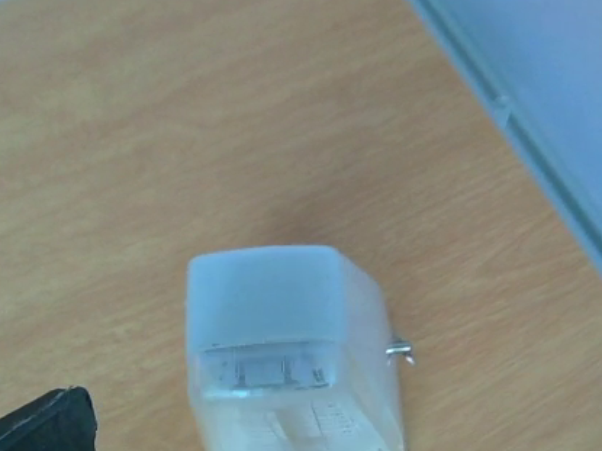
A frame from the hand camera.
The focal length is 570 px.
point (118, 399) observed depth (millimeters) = 330
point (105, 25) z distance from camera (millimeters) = 442
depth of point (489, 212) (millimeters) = 354
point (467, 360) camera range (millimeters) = 320
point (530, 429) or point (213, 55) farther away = point (213, 55)
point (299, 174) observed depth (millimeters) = 377
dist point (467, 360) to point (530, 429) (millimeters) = 49
